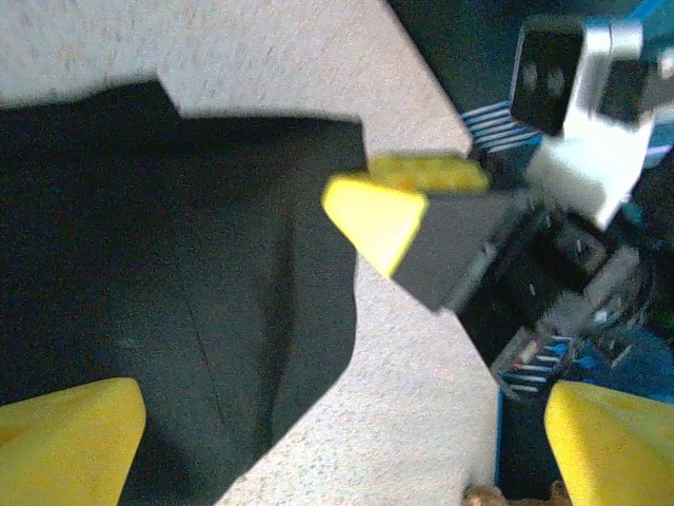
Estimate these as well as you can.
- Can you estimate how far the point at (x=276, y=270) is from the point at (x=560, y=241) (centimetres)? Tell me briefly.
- The Euclidean distance from the point at (x=560, y=241) to the point at (x=276, y=270) measures 17.9 cm.
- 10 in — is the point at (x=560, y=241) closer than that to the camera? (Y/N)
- Y
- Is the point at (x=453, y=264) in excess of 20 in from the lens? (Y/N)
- N
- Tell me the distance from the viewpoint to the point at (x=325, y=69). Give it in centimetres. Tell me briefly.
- The point at (x=325, y=69) sits 36.0 cm from the camera.
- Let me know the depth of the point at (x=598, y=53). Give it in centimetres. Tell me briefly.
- The camera is separated from the point at (x=598, y=53) by 14.3 cm.
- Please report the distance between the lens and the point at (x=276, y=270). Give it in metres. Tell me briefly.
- Along the camera's viewing axis, the point at (x=276, y=270) is 0.281 m out.
